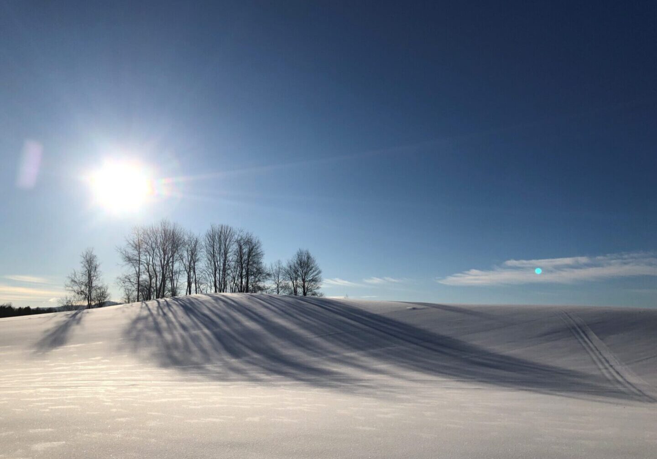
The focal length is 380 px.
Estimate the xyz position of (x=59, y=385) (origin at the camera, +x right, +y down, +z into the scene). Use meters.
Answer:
(-8.32, 4.84, 11.62)

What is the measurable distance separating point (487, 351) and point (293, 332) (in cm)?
1140

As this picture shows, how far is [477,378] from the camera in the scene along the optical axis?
47.9 ft

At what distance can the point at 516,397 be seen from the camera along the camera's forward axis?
10172 millimetres

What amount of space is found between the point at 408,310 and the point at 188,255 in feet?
130

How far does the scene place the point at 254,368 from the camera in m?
16.6

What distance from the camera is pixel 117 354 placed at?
2022 cm

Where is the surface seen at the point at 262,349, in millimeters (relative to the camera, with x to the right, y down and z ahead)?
(-3628, 6602, 20641)

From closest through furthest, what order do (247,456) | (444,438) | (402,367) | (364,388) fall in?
1. (247,456)
2. (444,438)
3. (364,388)
4. (402,367)

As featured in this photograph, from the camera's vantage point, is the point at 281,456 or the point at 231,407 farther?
the point at 231,407

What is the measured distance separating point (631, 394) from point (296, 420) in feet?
40.4

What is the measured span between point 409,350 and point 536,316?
36.1ft

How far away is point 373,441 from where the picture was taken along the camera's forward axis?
4.61 metres

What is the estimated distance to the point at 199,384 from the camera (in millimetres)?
12727

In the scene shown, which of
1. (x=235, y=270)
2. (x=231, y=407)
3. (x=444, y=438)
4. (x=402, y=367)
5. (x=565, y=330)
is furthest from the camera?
(x=235, y=270)

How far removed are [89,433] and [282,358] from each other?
14.9 meters

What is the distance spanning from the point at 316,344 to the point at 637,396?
14.1 m

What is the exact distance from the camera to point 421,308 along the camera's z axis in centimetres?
2953

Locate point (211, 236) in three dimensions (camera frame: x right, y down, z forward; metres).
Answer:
(-19.44, 1.13, 62.06)

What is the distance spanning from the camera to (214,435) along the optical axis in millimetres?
4668

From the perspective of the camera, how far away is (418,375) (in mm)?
15070

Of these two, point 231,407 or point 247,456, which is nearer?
point 247,456

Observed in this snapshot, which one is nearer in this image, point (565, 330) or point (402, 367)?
point (402, 367)
